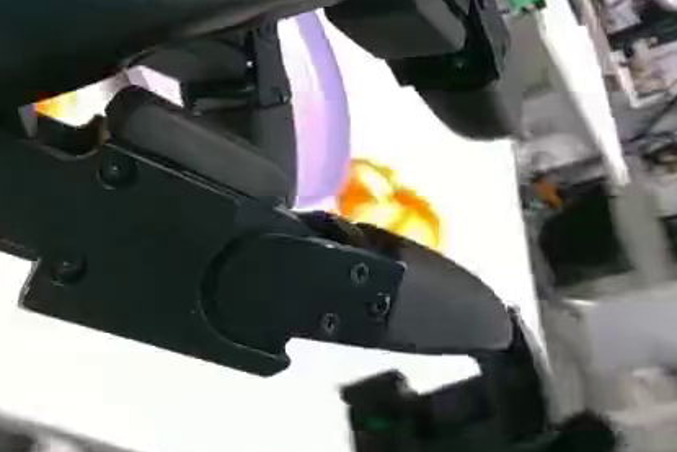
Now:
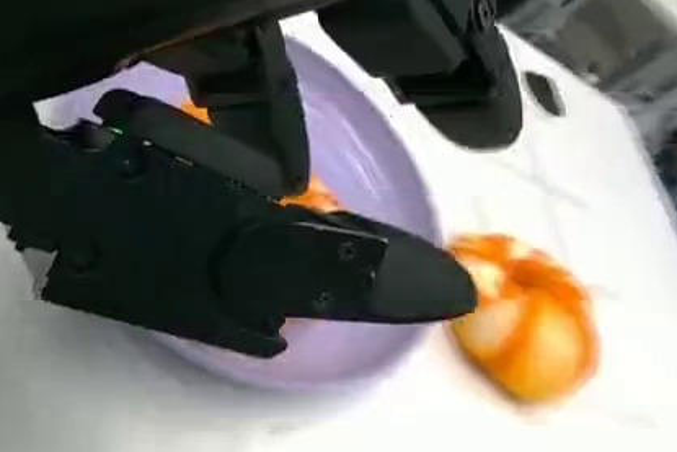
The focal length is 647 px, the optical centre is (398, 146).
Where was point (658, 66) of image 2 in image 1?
[538, 102]
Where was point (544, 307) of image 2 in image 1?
[412, 218]
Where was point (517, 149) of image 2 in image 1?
[415, 116]
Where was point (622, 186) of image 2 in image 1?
[485, 177]
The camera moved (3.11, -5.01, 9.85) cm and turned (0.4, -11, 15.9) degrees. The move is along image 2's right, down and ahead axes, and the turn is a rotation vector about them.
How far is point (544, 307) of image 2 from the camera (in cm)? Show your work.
In image 1: (412, 218)
Lens distortion: small
Corrected for the turn = (412, 218) rotated by (-0.4, 11, -15.9) degrees = (557, 200)
Shift in y = 200 - 307 = -107 px
Pixels from centre = 200 - 146 = 54 px
Depth = (focal length × move down - pixels from centre × move ahead) / shift = (647 × (-5.01) - 54 × 9.85) / (-107) = (-3241.47 - 531.9) / (-107) = -3773.37 / (-107) = 35.3 cm
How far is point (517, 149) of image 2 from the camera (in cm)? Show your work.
In image 1: (415, 116)
Lens distortion: small
Corrected for the turn = (415, 116) rotated by (-0.4, 11, -15.9) degrees = (531, 99)
Shift in y = 99 - 149 = -50 px
Pixels from centre = 99 - 146 = -47 px
Depth = (focal length × move down - pixels from centre × move ahead) / shift = (647 × (-5.01) - (-47) × 9.85) / (-50) = (-3241.47 - (-462.95)) / (-50) = -2778.52 / (-50) = 55.6 cm
